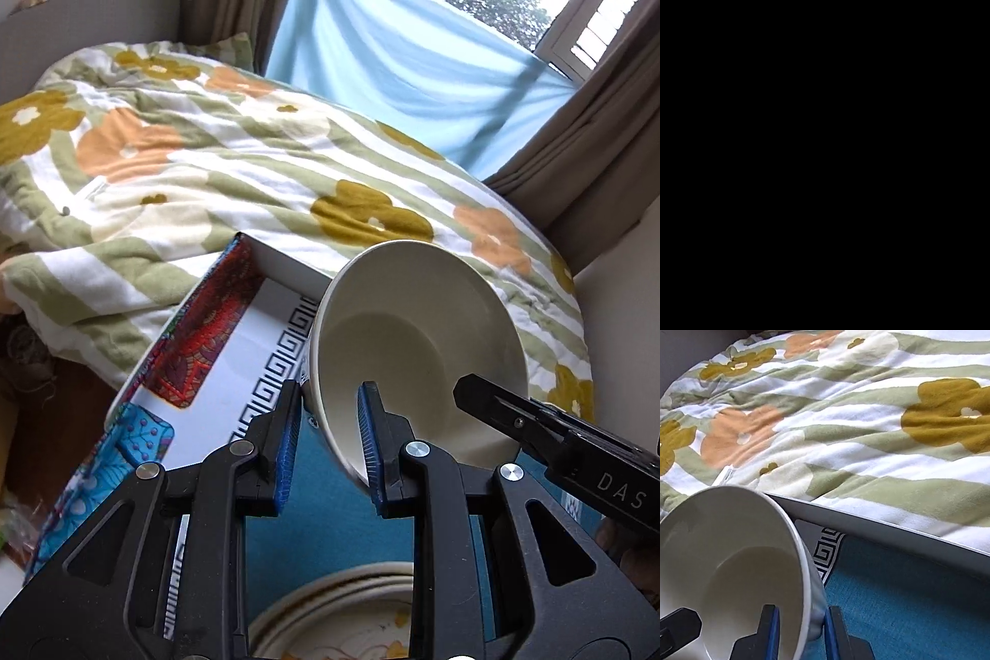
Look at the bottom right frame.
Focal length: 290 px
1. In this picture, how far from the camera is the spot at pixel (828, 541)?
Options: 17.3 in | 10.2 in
10.2 in
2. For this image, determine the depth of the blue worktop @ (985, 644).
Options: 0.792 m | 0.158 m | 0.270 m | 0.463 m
0.158 m
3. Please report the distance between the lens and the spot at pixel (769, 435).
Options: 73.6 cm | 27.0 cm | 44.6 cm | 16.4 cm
73.6 cm
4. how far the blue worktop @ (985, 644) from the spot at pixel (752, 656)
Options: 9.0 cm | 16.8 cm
16.8 cm
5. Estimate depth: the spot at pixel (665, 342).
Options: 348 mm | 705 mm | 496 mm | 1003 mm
1003 mm
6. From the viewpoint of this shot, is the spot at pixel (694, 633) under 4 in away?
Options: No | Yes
No
